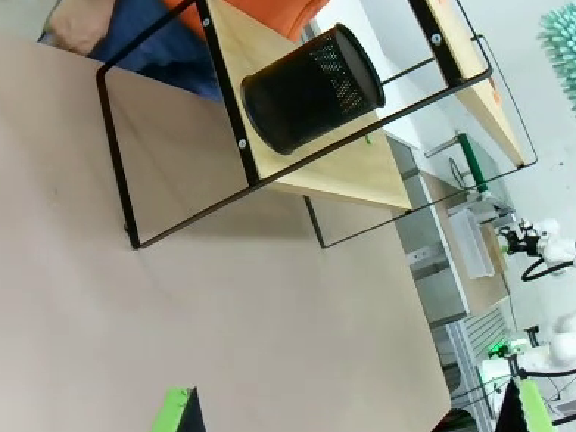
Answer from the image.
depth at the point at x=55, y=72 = 21.9 in
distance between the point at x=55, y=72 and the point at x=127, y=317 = 11.5 in
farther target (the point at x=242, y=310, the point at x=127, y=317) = the point at x=242, y=310
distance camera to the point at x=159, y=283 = 22.3 in
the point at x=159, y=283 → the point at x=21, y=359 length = 8.1 in
